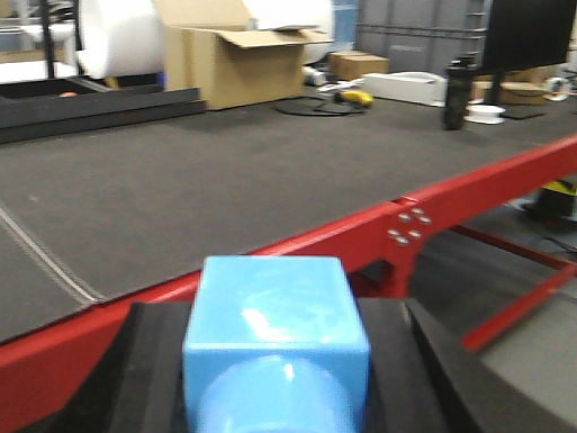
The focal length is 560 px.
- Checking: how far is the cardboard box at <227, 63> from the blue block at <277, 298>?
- 1.65 meters
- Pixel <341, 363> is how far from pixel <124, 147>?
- 1.31 meters
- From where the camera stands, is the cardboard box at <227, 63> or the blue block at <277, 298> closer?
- the blue block
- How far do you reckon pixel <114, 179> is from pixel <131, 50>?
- 0.90 meters
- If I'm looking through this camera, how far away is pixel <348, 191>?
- 1.08 meters
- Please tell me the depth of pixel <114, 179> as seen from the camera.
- 1.12 meters
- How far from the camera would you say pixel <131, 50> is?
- 1.85 meters
